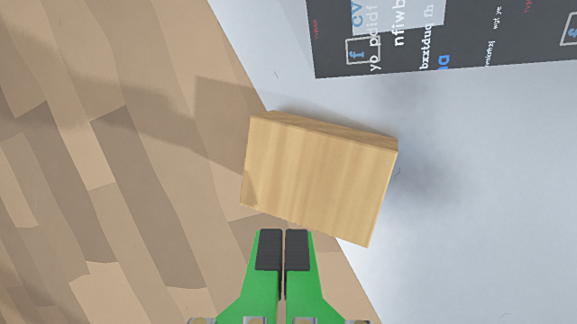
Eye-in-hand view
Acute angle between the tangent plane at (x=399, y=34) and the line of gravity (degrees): 71°
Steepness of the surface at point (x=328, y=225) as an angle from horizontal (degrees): 0°
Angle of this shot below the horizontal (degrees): 65°
